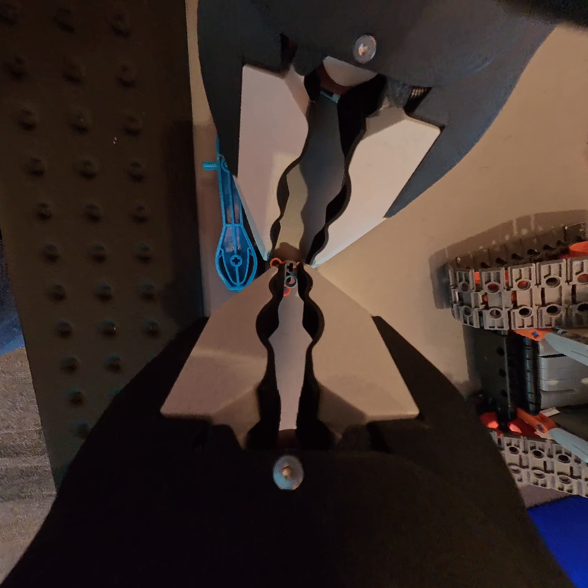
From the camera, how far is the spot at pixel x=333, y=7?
Around 65 mm.
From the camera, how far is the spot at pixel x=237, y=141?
Around 100 mm.
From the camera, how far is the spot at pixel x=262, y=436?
Around 193 mm.
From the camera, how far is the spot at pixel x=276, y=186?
Around 114 mm.
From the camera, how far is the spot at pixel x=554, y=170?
Around 187 mm.
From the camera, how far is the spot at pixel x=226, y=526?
Around 43 mm.
